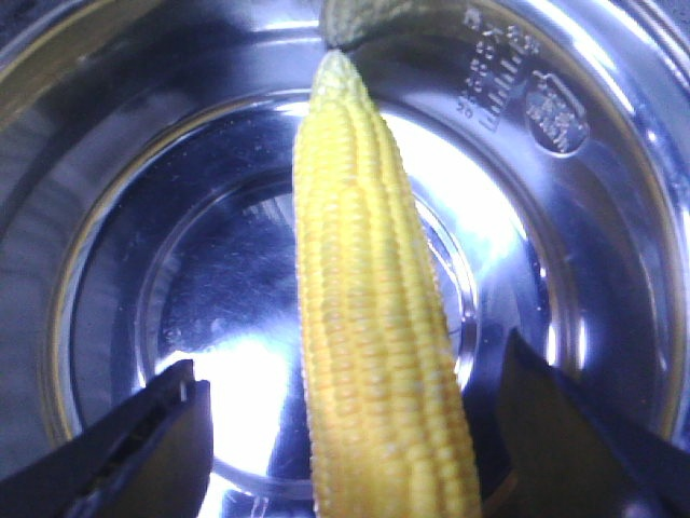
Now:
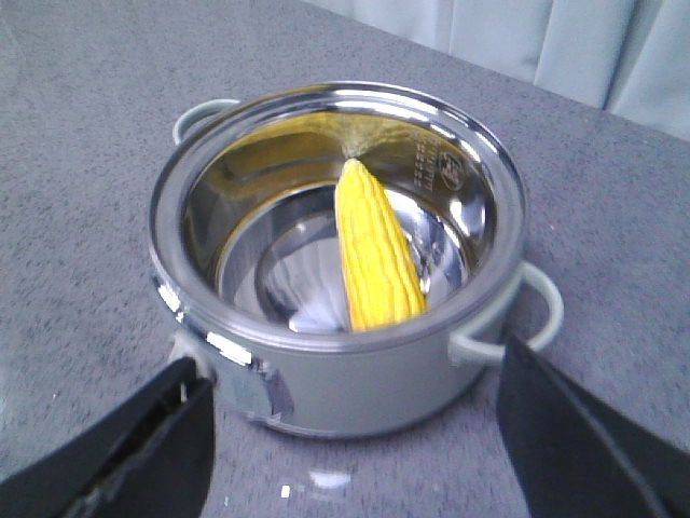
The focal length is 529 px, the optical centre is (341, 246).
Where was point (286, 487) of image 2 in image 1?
out of view
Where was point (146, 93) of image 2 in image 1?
out of view
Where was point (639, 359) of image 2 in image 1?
out of view
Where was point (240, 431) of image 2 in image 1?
out of view
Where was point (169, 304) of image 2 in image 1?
out of view
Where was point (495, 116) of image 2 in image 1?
out of view
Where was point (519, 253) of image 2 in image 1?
out of view
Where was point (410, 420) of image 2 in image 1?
out of view
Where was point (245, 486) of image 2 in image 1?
out of view
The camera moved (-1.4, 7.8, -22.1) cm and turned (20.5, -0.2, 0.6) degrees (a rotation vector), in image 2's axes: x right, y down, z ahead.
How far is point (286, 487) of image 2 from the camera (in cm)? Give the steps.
In image 1: out of view, so can't triangulate
Depth: about 35.1 cm
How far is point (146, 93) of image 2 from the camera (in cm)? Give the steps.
In image 1: out of view, so can't triangulate
Depth: about 64.5 cm
